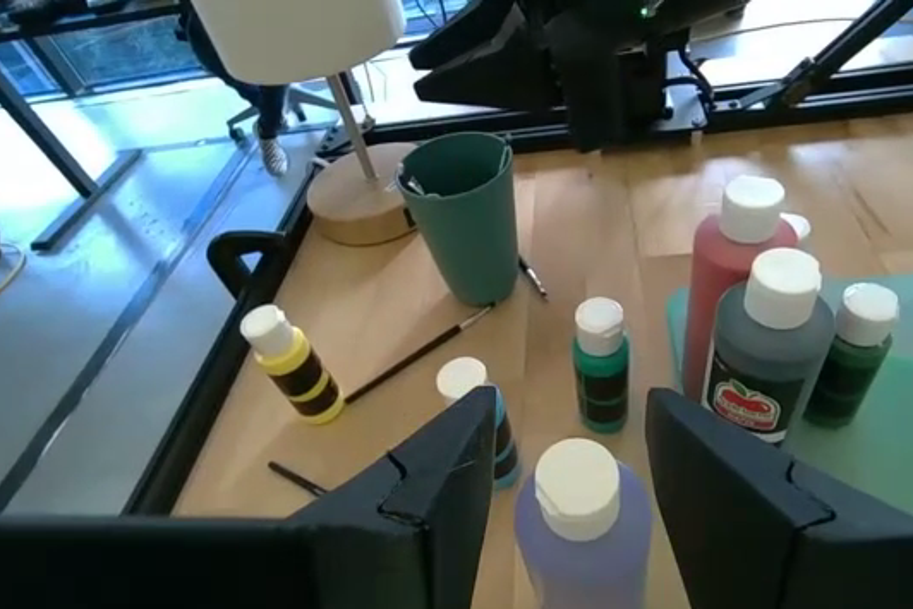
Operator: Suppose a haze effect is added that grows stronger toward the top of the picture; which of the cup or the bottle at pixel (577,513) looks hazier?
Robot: the cup
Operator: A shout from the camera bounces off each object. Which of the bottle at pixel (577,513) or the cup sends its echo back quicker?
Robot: the bottle
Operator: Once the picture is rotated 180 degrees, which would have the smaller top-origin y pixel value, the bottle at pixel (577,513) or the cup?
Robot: the bottle
